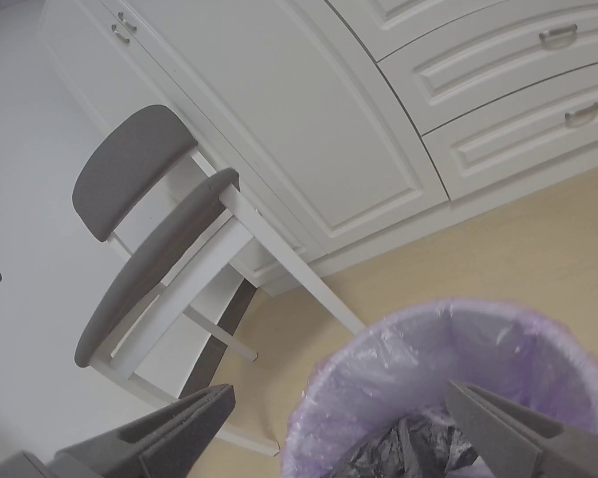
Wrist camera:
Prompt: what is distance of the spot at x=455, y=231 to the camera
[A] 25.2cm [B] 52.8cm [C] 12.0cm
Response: [B]

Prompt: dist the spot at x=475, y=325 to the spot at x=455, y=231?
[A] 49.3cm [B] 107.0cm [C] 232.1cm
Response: [A]

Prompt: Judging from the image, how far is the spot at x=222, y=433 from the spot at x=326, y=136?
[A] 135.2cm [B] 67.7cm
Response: [B]

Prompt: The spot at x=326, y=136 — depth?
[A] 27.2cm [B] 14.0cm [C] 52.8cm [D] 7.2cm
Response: [C]

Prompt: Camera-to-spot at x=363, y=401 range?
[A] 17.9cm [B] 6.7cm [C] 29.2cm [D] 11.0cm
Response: [A]

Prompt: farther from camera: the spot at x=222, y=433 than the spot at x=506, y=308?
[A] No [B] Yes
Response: [B]

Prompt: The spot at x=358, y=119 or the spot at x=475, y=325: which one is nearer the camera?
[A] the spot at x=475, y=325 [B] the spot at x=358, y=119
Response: [A]

